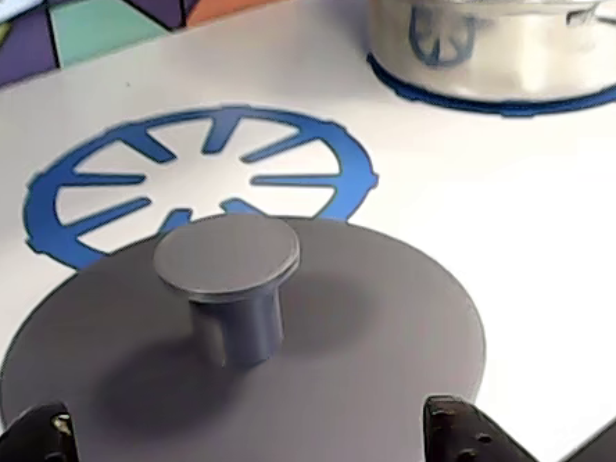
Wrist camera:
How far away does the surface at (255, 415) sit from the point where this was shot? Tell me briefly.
Roughly 0.157 m.
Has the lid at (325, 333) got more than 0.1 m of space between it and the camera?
yes
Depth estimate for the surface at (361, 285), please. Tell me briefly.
0.189 m or so.
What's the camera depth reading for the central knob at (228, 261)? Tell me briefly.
0.161 m or so.
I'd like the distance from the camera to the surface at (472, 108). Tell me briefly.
Approximately 0.270 m.
